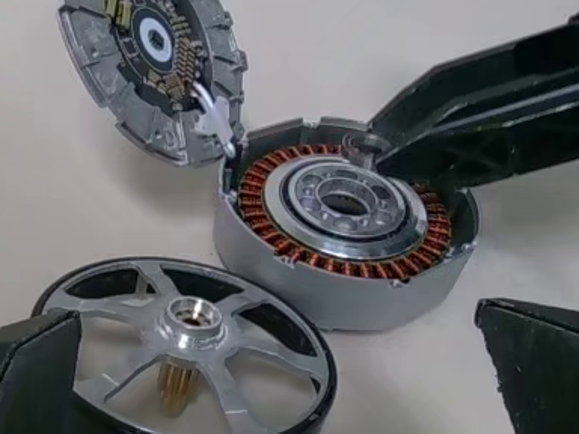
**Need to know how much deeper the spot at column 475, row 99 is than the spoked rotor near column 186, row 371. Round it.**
3 centimeters.

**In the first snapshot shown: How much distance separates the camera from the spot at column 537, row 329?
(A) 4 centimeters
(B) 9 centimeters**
B

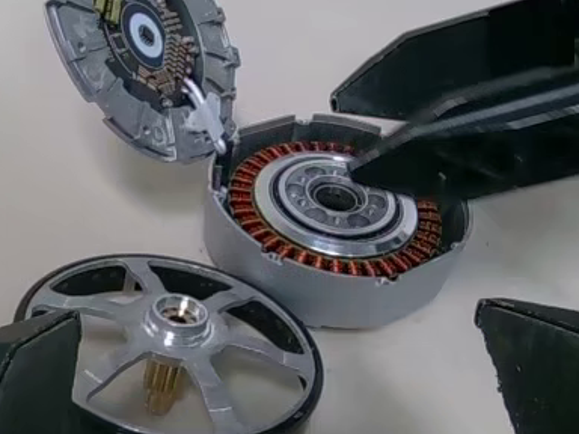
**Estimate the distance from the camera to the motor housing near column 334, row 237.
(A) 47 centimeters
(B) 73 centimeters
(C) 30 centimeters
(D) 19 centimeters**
D

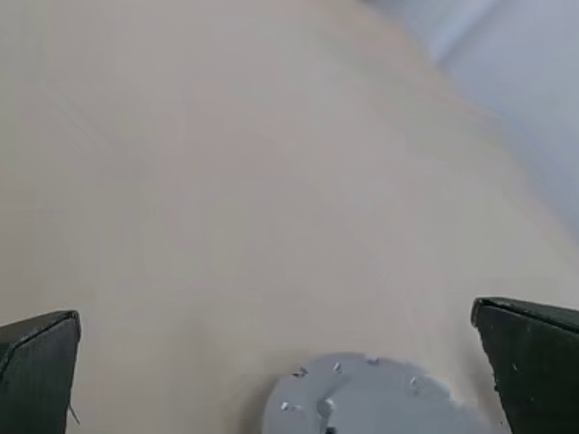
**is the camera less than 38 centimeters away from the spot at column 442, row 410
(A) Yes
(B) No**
A

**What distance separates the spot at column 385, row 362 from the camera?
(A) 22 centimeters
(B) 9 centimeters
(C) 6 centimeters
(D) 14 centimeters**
A

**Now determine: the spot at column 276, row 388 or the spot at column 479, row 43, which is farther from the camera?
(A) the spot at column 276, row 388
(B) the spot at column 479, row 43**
B

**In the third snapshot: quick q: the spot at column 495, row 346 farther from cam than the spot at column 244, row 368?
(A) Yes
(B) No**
B

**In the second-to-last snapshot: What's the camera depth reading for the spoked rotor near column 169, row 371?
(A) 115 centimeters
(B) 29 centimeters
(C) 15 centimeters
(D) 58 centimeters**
C

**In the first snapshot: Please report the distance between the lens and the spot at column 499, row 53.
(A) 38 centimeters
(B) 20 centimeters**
B

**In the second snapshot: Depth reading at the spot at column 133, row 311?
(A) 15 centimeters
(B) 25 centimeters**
A

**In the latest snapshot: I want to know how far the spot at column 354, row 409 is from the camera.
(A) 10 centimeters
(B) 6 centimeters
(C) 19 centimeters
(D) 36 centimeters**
C

